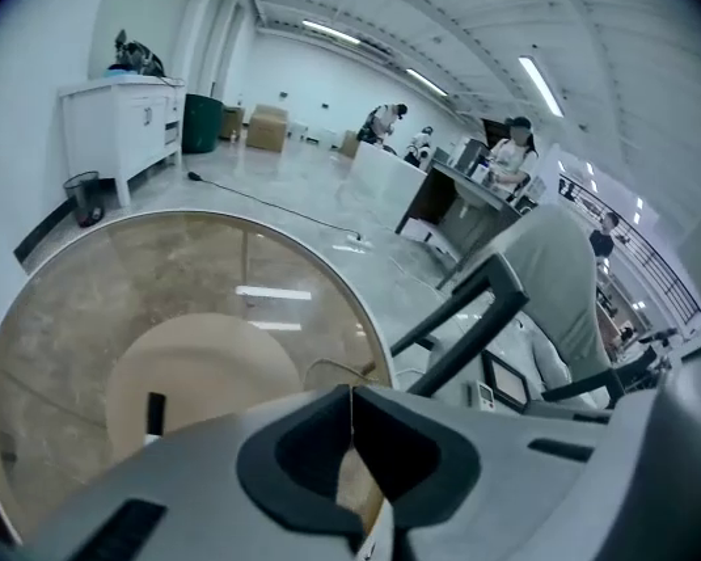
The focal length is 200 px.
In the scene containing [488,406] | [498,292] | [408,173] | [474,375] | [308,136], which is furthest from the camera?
[308,136]

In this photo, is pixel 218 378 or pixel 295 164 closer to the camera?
pixel 218 378

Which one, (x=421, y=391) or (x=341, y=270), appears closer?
(x=421, y=391)

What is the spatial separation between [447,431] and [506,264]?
25.9 cm

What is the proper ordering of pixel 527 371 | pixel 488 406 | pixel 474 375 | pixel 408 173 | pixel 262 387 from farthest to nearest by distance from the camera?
pixel 408 173 → pixel 527 371 → pixel 262 387 → pixel 474 375 → pixel 488 406

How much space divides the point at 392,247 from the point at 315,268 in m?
1.35

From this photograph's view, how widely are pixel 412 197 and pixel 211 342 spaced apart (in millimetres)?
2918

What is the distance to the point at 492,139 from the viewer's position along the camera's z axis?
4224 mm

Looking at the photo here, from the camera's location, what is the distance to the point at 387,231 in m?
1.86

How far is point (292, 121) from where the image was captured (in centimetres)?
426.1

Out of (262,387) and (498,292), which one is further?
(262,387)

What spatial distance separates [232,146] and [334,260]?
2.69 m

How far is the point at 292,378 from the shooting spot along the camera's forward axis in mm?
425

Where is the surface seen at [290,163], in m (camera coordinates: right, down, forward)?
(-0.834, -1.644, 2.496)

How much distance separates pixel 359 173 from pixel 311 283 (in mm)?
3289

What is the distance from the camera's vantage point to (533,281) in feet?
1.29

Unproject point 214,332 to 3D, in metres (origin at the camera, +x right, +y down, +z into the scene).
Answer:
(-0.335, 0.124, 0.421)

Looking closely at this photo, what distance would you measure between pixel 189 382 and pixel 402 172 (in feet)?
9.22

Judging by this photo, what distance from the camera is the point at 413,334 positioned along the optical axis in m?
0.43

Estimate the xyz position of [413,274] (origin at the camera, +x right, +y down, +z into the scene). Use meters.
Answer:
(0.471, -0.047, 1.446)

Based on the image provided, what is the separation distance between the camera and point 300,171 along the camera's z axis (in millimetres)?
2331

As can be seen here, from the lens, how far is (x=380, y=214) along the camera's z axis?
84.70 inches

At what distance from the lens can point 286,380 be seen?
0.41m
